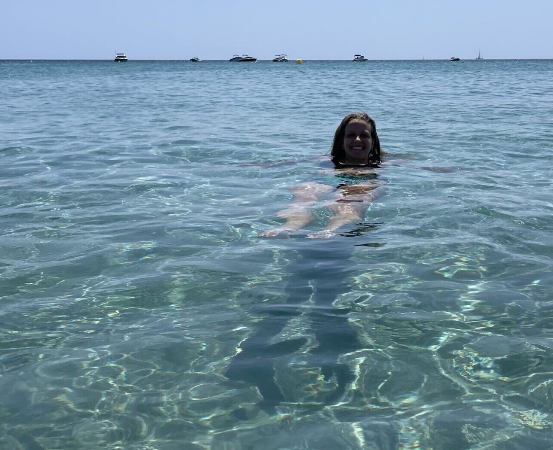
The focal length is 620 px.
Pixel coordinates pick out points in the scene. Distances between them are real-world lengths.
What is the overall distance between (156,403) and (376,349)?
46.5 inches

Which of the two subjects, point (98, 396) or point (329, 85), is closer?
point (98, 396)

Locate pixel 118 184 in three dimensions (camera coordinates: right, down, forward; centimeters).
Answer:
(-196, -51, 785)

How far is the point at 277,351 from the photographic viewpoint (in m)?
3.42

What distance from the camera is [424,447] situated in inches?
102

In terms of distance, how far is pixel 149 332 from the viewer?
3744mm

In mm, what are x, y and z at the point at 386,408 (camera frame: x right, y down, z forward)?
(512, 846, 2878)

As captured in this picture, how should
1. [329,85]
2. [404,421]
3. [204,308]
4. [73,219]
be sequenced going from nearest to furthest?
[404,421]
[204,308]
[73,219]
[329,85]

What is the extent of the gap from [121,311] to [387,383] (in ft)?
6.04

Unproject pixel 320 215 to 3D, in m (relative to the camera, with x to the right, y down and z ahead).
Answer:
(0.44, -0.09, 6.14)

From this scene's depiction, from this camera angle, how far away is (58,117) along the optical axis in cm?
1666

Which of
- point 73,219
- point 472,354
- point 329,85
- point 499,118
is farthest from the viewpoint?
point 329,85

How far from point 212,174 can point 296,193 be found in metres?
2.04

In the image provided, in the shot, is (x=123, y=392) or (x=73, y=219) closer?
(x=123, y=392)

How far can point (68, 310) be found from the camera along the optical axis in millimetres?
4084

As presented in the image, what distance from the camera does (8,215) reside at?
21.1ft

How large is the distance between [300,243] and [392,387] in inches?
94.8

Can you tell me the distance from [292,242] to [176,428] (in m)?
2.72

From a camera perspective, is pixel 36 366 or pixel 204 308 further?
pixel 204 308

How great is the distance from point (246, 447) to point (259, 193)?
4918mm

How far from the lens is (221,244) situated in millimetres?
5405

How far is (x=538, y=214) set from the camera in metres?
6.00

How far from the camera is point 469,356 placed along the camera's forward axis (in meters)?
3.31
